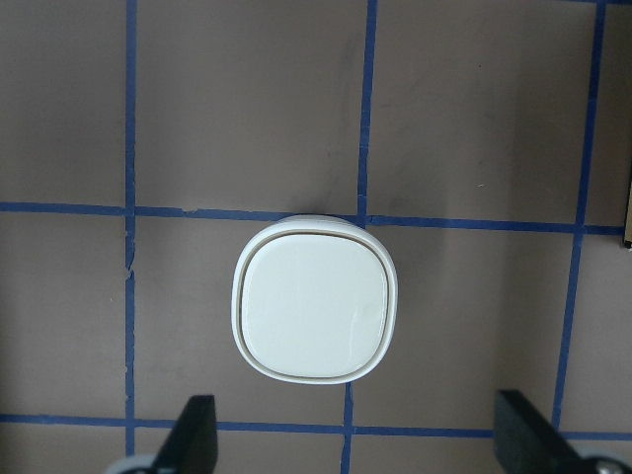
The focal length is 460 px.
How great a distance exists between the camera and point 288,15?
0.460 metres

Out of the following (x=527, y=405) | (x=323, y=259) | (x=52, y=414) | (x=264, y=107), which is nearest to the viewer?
(x=527, y=405)

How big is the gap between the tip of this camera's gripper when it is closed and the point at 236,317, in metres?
0.222

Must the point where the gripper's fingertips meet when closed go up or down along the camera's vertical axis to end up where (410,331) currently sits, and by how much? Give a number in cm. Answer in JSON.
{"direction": "down", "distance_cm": 4.8}

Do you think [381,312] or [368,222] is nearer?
[381,312]

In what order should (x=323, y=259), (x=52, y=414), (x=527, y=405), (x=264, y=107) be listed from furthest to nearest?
(x=52, y=414)
(x=264, y=107)
(x=323, y=259)
(x=527, y=405)

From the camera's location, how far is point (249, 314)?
1.190 feet

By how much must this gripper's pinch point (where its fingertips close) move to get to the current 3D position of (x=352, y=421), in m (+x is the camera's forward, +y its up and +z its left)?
(0.361, -0.154, -0.023)

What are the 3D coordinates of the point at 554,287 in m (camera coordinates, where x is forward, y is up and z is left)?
(0.505, -0.060, -0.258)

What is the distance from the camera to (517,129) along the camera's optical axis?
1.580 ft

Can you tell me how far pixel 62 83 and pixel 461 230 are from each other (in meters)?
0.440

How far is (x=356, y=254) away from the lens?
14.13 inches

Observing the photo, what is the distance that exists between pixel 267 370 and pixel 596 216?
389mm

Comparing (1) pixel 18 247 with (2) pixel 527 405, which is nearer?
(2) pixel 527 405

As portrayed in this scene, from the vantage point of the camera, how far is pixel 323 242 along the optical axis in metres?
0.357

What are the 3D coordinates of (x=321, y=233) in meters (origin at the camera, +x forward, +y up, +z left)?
(0.361, 0.000, 0.000)

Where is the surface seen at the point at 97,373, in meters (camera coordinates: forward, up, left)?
(0.505, -0.155, 0.249)

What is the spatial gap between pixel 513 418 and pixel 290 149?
1.264 ft

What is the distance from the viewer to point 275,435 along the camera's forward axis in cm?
52.1

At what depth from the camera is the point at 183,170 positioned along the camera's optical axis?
1.567ft

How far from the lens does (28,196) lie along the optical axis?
476mm

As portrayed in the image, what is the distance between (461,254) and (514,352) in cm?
13.0

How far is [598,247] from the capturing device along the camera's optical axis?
500 mm

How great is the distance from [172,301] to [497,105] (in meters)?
0.405

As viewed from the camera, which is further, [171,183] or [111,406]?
[111,406]

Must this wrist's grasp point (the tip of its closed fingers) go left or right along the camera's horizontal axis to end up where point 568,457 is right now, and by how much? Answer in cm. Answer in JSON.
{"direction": "right", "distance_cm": 4.9}

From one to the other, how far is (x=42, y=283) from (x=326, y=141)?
34.0 cm
